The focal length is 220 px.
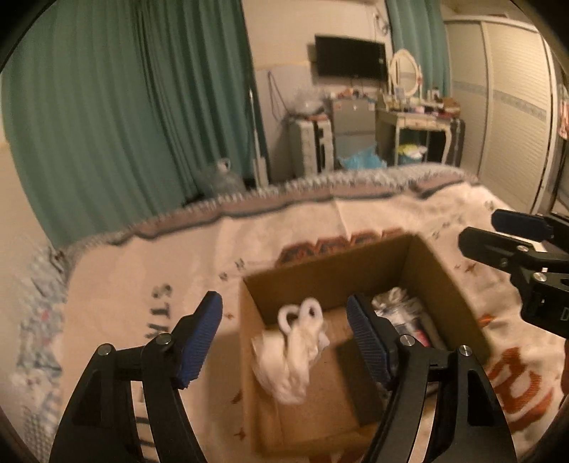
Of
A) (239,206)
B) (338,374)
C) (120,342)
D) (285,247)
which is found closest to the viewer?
(338,374)

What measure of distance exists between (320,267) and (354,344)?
11.8 cm

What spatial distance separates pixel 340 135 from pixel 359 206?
140.9cm

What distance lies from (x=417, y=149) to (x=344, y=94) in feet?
3.075

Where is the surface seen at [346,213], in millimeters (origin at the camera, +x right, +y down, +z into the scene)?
(132, -55, 436)

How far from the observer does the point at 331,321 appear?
0.284m

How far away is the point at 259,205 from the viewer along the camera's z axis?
0.495m

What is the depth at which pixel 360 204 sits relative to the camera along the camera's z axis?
456mm

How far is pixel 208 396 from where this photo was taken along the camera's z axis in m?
0.227

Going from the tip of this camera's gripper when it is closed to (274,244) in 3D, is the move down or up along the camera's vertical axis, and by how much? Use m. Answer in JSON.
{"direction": "up", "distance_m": 0.027}

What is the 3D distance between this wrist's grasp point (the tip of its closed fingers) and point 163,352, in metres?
0.079

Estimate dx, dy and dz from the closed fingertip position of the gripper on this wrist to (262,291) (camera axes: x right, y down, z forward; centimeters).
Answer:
(-2.3, 2.5, 12.0)

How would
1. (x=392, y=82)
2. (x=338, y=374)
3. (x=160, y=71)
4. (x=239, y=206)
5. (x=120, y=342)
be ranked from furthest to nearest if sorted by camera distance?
(x=392, y=82), (x=160, y=71), (x=239, y=206), (x=120, y=342), (x=338, y=374)

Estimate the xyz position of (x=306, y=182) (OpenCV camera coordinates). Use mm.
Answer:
(62, -145, 538)

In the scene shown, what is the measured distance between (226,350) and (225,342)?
0.042ft

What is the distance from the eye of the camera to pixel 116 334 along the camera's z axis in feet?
0.841

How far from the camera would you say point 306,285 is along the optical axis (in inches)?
10.11

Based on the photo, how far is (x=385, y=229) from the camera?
394 mm

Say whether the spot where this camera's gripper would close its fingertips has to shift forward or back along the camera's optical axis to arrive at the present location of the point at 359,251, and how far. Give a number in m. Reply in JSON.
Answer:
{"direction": "forward", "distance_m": 0.110}

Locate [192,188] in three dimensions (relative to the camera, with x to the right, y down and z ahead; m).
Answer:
(-0.917, -0.519, 2.073)

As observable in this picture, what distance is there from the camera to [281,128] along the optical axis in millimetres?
1854

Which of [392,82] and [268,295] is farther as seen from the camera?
[392,82]

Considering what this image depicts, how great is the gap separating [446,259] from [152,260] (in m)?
0.583

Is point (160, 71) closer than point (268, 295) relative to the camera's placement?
No

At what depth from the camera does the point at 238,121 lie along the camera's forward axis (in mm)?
1812

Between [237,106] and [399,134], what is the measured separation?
4.888 ft

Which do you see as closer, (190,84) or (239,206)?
(239,206)
